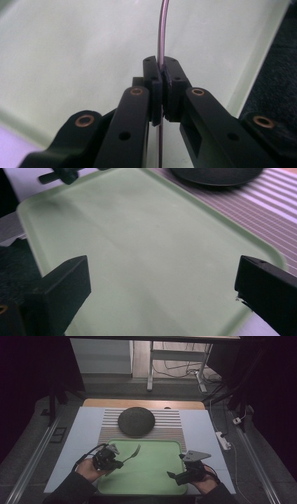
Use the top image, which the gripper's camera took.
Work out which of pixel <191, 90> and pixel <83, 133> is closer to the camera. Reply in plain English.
That's pixel <83, 133>.

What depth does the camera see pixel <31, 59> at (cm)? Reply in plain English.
Around 14.6 centimetres.

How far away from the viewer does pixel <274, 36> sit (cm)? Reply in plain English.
It's about 18.9 centimetres away.

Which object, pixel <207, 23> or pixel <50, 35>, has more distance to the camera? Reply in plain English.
Pixel <207, 23> sits farther back.

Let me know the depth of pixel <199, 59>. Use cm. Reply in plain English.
Approximately 17.5 centimetres.

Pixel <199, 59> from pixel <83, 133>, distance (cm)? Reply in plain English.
Roughly 15.3 centimetres.

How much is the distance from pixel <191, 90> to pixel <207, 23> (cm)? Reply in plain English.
Somewhere around 13.8 centimetres.

